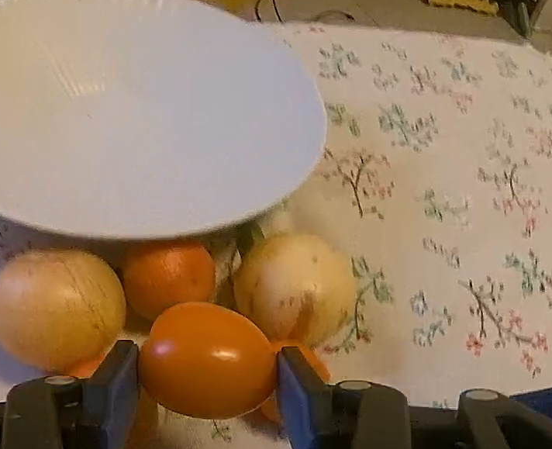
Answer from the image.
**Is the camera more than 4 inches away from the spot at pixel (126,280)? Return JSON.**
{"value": true}

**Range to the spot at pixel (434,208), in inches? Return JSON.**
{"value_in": 12.6}

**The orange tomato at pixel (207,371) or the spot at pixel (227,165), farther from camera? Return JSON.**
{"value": "spot at pixel (227,165)"}

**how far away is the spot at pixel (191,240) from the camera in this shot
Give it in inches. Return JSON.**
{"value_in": 8.8}

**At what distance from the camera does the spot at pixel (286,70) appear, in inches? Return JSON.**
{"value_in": 12.5}

